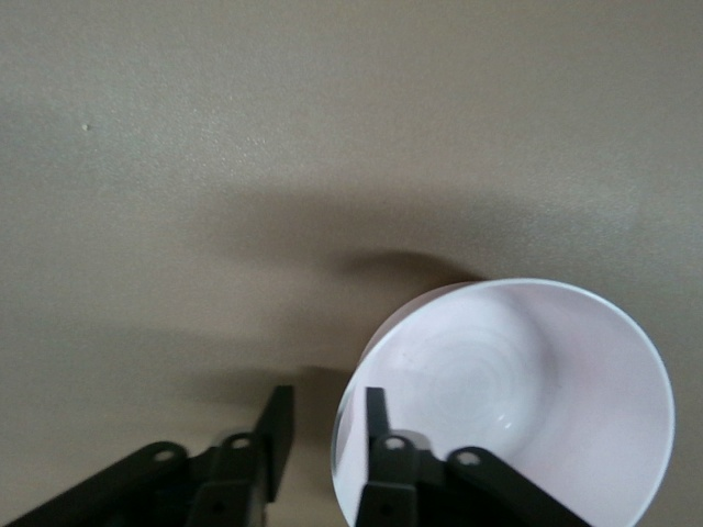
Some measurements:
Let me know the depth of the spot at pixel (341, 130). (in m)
Looks like 0.163 m.

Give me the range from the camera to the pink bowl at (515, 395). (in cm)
Maybe 18.6 cm.

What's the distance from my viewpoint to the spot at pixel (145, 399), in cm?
17.5 cm, roughly.

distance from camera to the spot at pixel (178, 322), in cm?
Looks like 17.1 cm.

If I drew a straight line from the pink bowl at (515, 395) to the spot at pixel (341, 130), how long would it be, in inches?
roughly 5.3 in

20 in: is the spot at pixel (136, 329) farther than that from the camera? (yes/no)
No.

